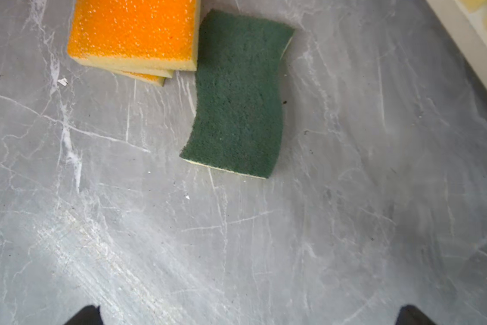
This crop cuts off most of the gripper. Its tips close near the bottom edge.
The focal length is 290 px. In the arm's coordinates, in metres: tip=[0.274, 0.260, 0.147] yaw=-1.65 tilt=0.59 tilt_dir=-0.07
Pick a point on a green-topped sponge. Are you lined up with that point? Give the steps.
Green-topped sponge: pixel (237, 97)
Where the gripper would land: (250, 246)
Offset right in the picture ≈ -0.009 m
Offset up in the picture ≈ 0.106 m
Picture right, in the arm's axes = (cos(yaw), sin(yaw)) = (cos(-1.65), sin(-1.65)) = (-0.079, -0.997)
Picture up, in the arm's axes = (-sin(yaw), cos(yaw)) = (0.997, -0.079)
Move = offset right × picture right + offset up × picture up = -0.009 × (-0.079, -0.997) + 0.106 × (0.997, -0.079) = (0.106, 0.001) m
Target = tip + move = (0.274, 0.260) + (0.106, 0.001) = (0.380, 0.261) m
Length of the move = √(0.106² + 0.001²) = 0.106 m
Lined up (within 0.02 m)? 0.106 ≥ 0.02, so no
